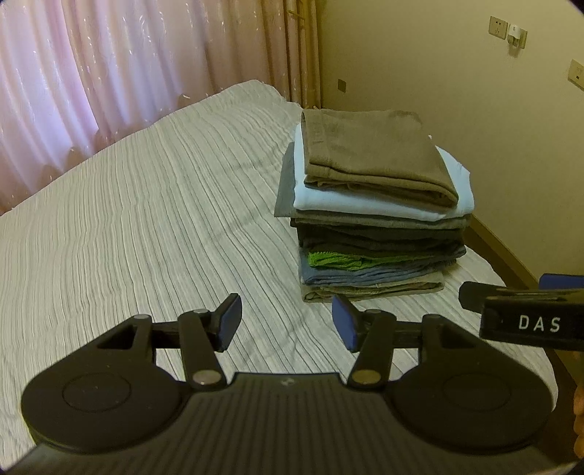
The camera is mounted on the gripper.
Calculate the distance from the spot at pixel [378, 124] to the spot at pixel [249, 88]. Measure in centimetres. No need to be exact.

84 centimetres

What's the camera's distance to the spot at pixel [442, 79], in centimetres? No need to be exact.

99 centimetres

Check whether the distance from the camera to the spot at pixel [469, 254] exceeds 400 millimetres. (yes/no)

yes

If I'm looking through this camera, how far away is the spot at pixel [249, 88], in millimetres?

1022 millimetres

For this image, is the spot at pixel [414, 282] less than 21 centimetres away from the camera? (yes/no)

no

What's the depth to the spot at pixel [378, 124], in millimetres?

377 millimetres

